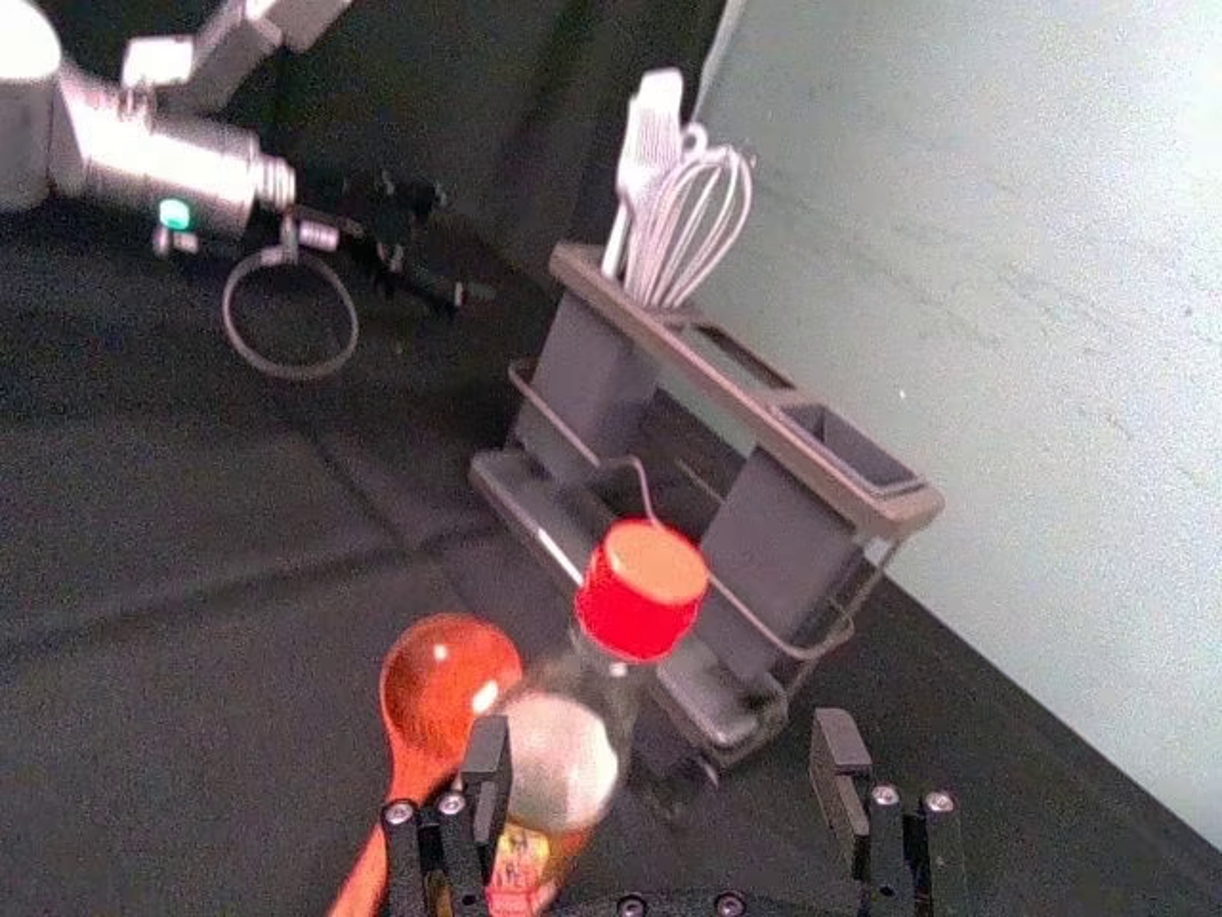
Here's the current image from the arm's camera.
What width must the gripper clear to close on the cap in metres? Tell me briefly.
It measures about 0.030 m.
